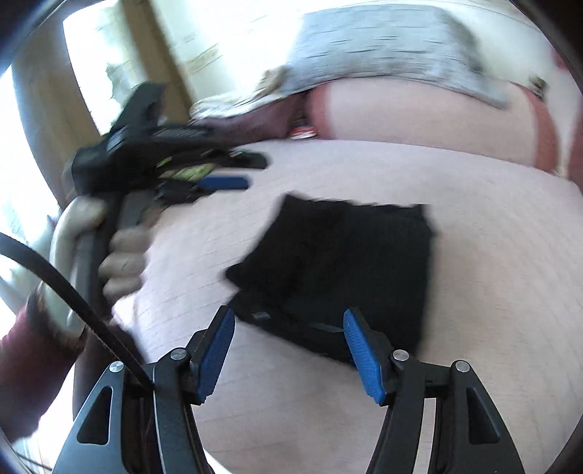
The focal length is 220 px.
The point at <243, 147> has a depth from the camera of 72.3 centimetres.
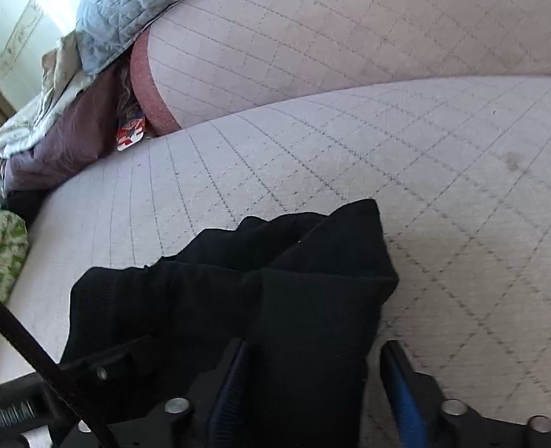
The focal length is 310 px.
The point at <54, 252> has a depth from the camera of 40.2 centimetres.
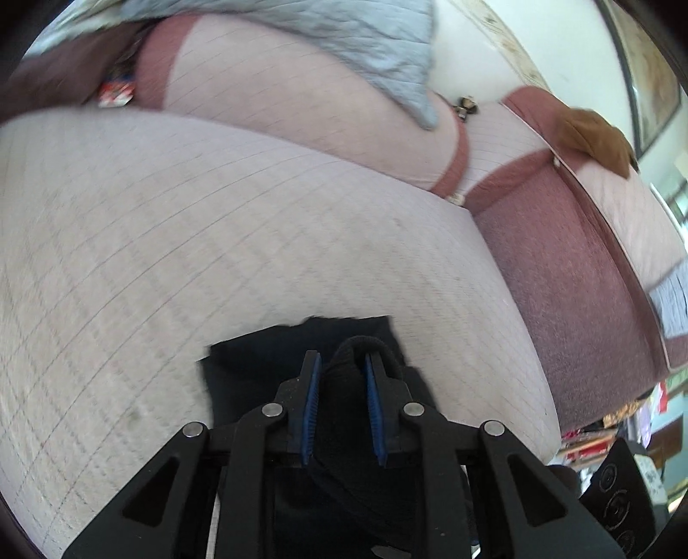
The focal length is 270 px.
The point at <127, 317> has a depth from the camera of 14.8 centimetres.
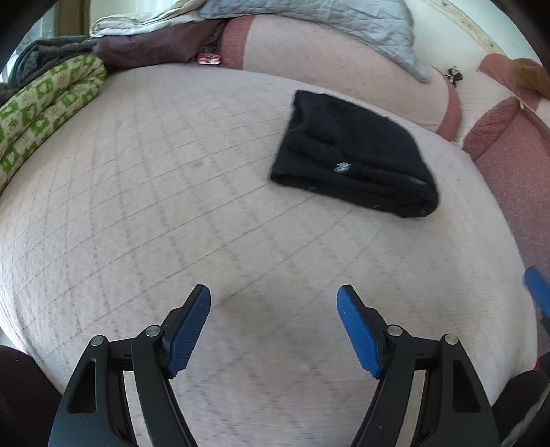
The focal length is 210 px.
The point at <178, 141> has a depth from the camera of 21.7 centimetres.
